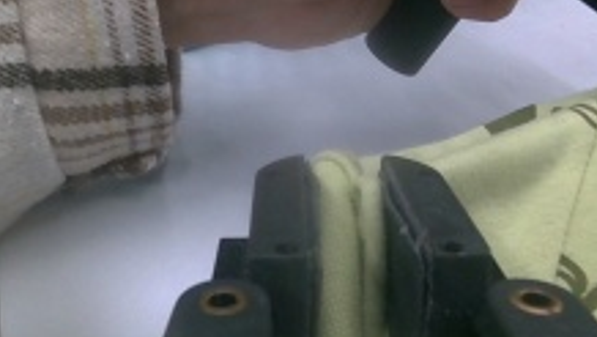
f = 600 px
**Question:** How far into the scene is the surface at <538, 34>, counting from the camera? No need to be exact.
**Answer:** Close to 11 inches.

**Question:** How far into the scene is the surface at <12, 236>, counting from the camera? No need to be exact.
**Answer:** Close to 9 inches.

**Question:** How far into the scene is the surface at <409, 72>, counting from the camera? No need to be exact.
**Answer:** Close to 9 inches.

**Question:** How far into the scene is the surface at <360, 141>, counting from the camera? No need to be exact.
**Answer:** Close to 10 inches.

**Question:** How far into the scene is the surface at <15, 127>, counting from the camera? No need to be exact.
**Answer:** Close to 7 inches.

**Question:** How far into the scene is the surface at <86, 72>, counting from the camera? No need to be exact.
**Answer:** Close to 7 inches.

